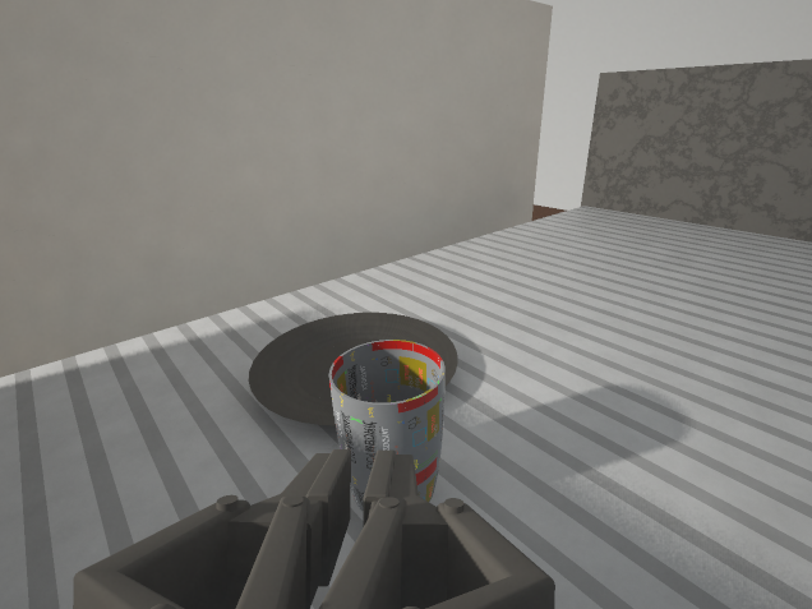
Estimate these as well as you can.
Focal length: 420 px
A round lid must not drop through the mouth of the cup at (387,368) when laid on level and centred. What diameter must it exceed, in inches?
3 inches
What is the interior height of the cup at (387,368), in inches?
5 inches
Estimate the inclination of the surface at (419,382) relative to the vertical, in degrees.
1°
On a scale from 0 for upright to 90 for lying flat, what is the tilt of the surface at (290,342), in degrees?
73°
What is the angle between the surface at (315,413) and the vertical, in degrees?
73°
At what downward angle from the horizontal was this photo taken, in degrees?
25°
